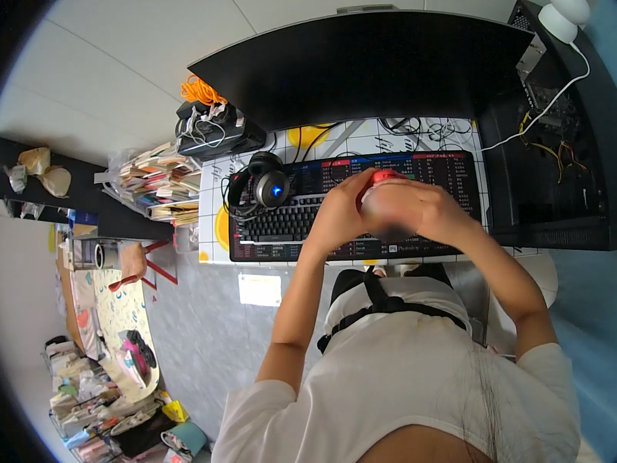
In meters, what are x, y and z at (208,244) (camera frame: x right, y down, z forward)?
(-0.366, 0.047, 0.813)

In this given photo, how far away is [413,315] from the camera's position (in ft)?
1.076

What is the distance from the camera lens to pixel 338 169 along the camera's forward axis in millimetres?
646

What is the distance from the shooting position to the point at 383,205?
302 mm

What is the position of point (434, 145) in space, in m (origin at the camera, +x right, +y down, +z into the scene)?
(0.338, -0.240, 0.557)

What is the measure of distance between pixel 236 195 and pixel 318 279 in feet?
1.535

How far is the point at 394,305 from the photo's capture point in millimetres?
360

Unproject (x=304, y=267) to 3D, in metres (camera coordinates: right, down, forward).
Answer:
(-0.007, 0.051, 0.339)

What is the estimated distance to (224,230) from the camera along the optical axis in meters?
0.774

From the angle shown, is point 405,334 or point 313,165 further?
point 313,165

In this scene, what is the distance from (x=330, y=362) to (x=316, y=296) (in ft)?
0.405

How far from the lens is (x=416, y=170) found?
57.1 cm

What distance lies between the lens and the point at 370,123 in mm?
627

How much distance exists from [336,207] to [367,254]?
34.0 centimetres

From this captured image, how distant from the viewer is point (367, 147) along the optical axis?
62.3cm

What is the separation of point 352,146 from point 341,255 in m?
0.309

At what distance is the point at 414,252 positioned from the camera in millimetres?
575

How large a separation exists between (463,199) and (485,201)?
6.4 cm

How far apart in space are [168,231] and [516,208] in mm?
2262
